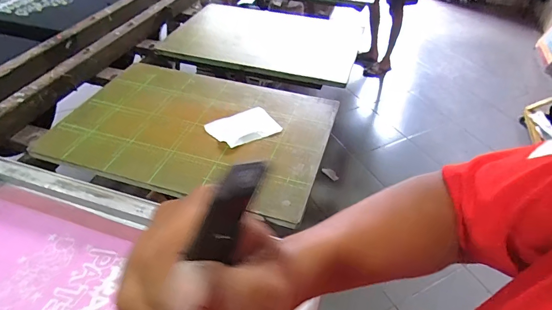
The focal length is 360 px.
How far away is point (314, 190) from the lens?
6.457 ft

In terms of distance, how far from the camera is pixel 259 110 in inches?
34.57

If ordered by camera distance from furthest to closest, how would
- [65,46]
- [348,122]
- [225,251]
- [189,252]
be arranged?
[348,122] → [65,46] → [225,251] → [189,252]

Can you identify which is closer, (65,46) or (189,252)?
(189,252)

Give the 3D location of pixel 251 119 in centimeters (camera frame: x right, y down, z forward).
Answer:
(-5.7, -8.3, 84.5)

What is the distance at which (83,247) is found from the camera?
1.932ft

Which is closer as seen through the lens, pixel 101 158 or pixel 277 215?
pixel 277 215

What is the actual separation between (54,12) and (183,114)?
2.519 feet

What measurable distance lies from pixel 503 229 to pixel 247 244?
0.695ft

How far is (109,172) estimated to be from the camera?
71.6 centimetres

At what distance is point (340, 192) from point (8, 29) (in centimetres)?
163.9

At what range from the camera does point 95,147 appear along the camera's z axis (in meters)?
0.77

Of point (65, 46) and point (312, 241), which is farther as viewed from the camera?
point (65, 46)

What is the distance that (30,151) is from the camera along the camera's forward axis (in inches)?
29.80

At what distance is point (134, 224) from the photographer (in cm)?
62.1

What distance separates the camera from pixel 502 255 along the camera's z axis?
0.29 meters

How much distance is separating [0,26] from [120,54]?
1.461ft

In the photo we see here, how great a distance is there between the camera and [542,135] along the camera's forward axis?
2.15 m

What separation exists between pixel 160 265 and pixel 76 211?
1.975ft

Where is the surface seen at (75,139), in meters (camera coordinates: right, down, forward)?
(-0.434, -0.033, 0.781)

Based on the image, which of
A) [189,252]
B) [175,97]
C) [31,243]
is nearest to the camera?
[189,252]

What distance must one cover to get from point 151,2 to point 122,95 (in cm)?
63.9

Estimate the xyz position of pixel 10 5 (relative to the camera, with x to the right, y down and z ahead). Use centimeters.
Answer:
(-95.7, -54.2, 130.3)
